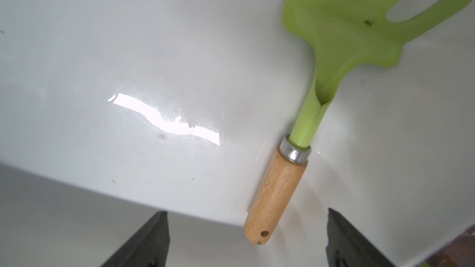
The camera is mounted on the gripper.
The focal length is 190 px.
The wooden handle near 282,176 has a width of 0.023 metres.
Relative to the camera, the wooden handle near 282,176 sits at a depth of 0.125 metres.
